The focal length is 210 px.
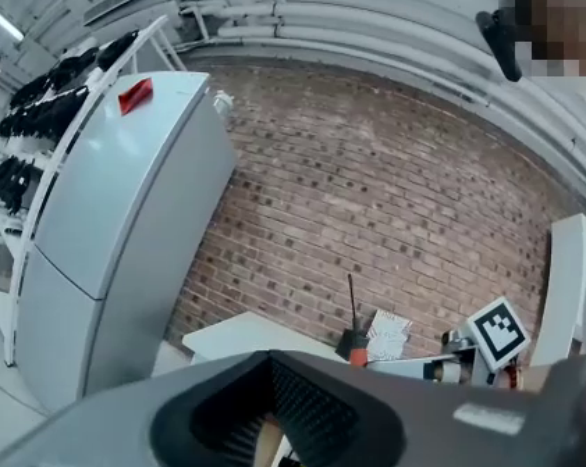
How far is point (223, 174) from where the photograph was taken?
3.345 feet

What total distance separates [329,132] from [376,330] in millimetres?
1113

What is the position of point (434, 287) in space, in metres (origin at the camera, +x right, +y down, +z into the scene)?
(0.747, 0.265, 0.991)

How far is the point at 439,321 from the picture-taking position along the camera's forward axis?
94.8cm

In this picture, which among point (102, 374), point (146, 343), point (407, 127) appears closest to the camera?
point (102, 374)

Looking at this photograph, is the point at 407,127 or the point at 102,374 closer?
the point at 102,374

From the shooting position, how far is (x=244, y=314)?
2.920 feet

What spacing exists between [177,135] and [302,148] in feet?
2.50

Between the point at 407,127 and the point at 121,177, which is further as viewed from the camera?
the point at 407,127

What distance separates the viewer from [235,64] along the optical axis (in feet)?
4.77

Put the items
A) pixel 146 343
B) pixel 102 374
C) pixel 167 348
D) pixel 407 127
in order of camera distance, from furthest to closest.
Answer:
pixel 407 127 → pixel 167 348 → pixel 146 343 → pixel 102 374

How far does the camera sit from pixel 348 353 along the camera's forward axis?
794 millimetres

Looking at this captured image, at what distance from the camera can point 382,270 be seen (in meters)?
1.03

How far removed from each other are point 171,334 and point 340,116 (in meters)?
1.66

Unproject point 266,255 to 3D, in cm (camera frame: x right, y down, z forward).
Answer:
(-13.5, 11.1, 106.7)

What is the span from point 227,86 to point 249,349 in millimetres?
1732

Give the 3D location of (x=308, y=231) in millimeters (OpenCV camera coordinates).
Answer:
(80, -11, 1088)

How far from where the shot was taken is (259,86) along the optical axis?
1361 mm

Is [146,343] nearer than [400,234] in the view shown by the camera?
Yes

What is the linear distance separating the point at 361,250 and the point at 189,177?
2.833 ft

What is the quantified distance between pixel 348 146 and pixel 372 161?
163 mm

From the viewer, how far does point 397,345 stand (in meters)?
0.82

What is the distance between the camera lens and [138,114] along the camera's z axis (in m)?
0.58
